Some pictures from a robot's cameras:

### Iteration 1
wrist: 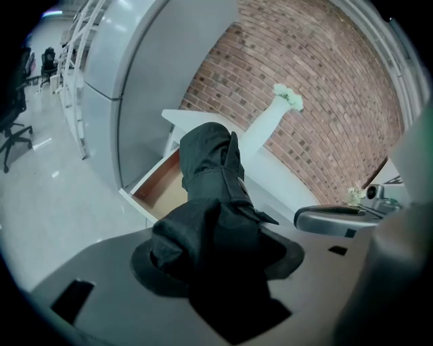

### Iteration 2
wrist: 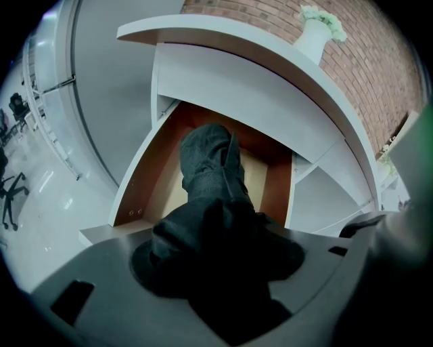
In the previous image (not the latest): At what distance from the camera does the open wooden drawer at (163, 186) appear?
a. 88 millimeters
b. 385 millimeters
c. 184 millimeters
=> b. 385 millimeters
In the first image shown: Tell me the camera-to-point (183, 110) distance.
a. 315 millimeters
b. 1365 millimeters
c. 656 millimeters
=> a. 315 millimeters
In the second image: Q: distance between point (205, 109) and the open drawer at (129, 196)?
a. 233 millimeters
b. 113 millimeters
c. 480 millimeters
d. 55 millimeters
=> a. 233 millimeters
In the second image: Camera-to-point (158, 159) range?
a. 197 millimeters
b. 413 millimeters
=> a. 197 millimeters
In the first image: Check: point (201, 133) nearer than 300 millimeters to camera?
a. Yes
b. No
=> a. Yes
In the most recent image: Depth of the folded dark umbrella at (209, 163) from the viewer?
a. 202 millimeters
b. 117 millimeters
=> b. 117 millimeters
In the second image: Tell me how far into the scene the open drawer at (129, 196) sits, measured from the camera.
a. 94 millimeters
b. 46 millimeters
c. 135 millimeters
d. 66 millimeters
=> c. 135 millimeters
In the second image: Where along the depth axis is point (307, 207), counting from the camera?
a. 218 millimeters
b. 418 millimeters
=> b. 418 millimeters
